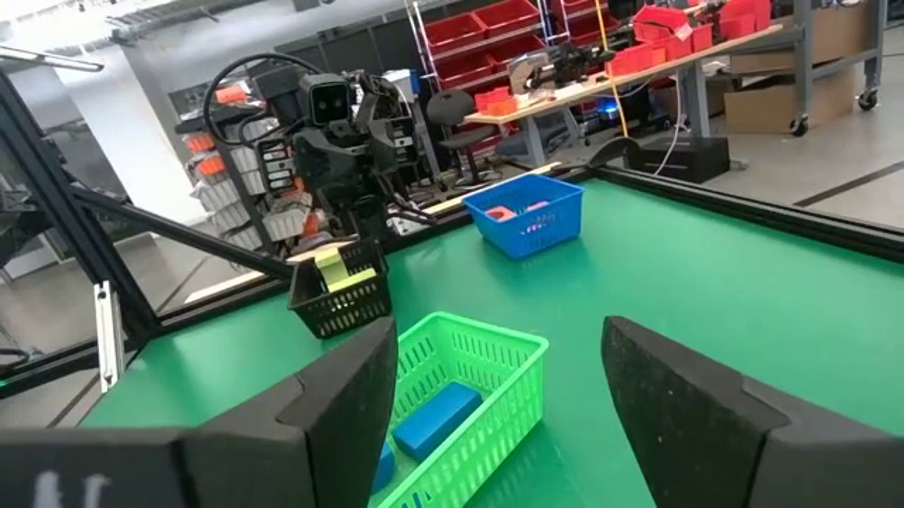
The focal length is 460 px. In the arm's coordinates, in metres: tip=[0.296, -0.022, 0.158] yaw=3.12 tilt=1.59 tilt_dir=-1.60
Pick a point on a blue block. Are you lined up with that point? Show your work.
Blue block: at (425, 429)
Going straight down, the gripper lands: below the picture
Error right in the picture ≈ -0.072 m
Error up in the picture ≈ 0.137 m
Picture right, in the arm's axes = (cos(yaw), sin(yaw)) = (cos(3.12), sin(3.12)) = (-1.000, 0.022)
Picture up, in the arm's axes = (-sin(yaw), cos(yaw)) = (-0.022, -1.000)
Move = error right × picture right + error up × picture up = -0.072 × (-1.000, 0.022) + 0.137 × (-0.022, -1.000) = (0.069, -0.139) m
Goal = tip + move = (0.296, -0.022) + (0.069, -0.139) = (0.365, -0.161) m
Distance to move = √(0.069² + (-0.139)²) = 0.155 m
Lined up (within 0.02 m)? 0.155 ≥ 0.02, so no
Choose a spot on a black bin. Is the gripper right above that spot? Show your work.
Black bin: at (334, 312)
Going straight down, the gripper lands: below the picture
Error right in the picture ≈ -0.178 m
Error up in the picture ≈ 0.326 m
Picture right, in the arm's axes = (cos(yaw), sin(yaw)) = (cos(3.12), sin(3.12)) = (-1.000, 0.022)
Picture up, in the arm's axes = (-sin(yaw), cos(yaw)) = (-0.022, -1.000)
Move = error right × picture right + error up × picture up = -0.178 × (-1.000, 0.022) + 0.326 × (-0.022, -1.000) = (0.171, -0.330) m
Goal = tip + move = (0.296, -0.022) + (0.171, -0.330) = (0.467, -0.352) m
Distance to move = √(0.171² + (-0.330)²) = 0.372 m
Lined up (within 0.02 m)? 0.372 ≥ 0.02, so no
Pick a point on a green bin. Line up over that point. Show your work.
Green bin: at (459, 350)
Going straight down, the gripper lands: below the picture
Error right in the picture ≈ -0.044 m
Error up in the picture ≈ 0.192 m
Picture right, in the arm's axes = (cos(yaw), sin(yaw)) = (cos(3.12), sin(3.12)) = (-1.000, 0.022)
Picture up, in the arm's axes = (-sin(yaw), cos(yaw)) = (-0.022, -1.000)
Move = error right × picture right + error up × picture up = -0.044 × (-1.000, 0.022) + 0.192 × (-0.022, -1.000) = (0.040, -0.193) m
Goal = tip + move = (0.296, -0.022) + (0.040, -0.193) = (0.336, -0.215) m
Distance to move = √(0.040² + (-0.193)²) = 0.197 m
Lined up before the move (within 0.02 m)? 0.197 ≥ 0.02, so no
